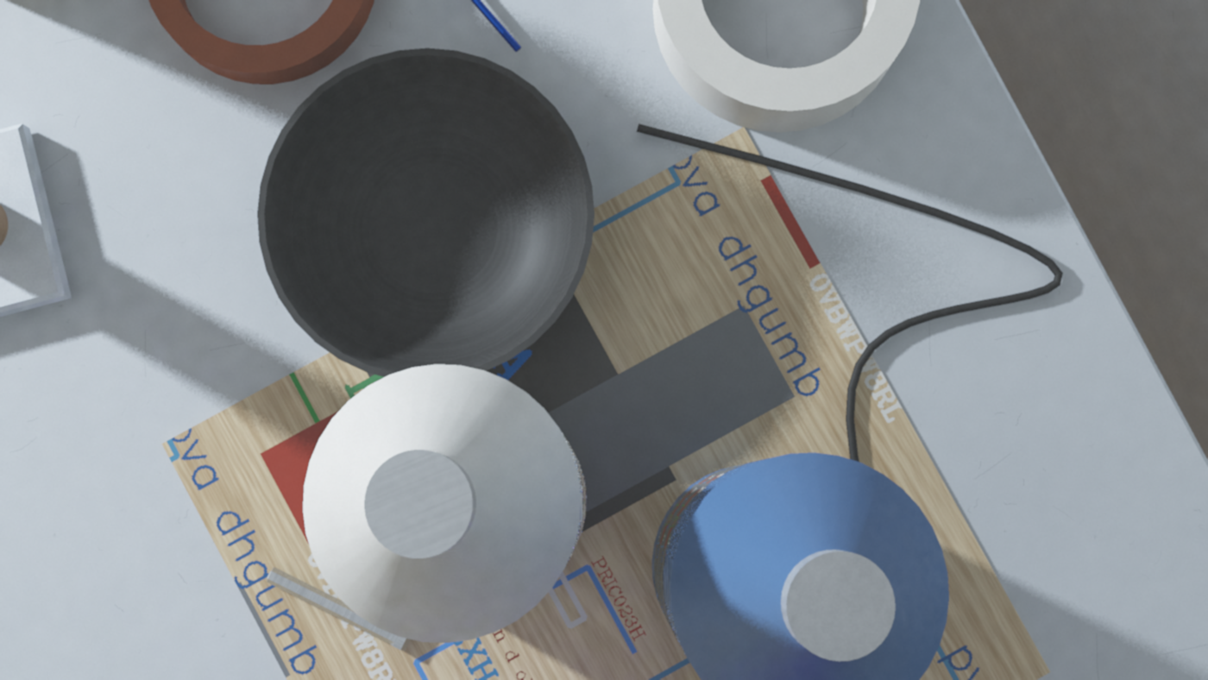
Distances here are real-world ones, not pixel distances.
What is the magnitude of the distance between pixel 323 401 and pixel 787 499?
1.038 feet

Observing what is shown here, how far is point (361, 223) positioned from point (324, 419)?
88mm

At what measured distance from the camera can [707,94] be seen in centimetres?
82.9

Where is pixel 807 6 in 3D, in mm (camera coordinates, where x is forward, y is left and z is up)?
(860, -91, 149)

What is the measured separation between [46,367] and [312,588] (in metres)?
0.15

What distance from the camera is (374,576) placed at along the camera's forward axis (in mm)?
577

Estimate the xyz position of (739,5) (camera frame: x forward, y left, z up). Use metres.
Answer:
(0.860, -0.060, 0.150)

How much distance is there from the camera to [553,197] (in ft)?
2.74

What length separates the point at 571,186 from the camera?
2.701ft

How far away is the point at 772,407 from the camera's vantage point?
84.4 cm

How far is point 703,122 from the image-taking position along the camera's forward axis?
0.85 m

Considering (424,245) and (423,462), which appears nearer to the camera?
(423,462)

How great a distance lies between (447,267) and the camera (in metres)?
0.84

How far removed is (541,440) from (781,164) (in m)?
0.29

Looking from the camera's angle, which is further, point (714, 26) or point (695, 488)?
point (714, 26)

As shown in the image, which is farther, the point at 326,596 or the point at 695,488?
the point at 326,596

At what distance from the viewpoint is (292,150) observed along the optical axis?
2.686 ft

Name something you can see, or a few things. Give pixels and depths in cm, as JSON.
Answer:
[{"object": "hex key", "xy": [330, 606], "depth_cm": 83.0}]
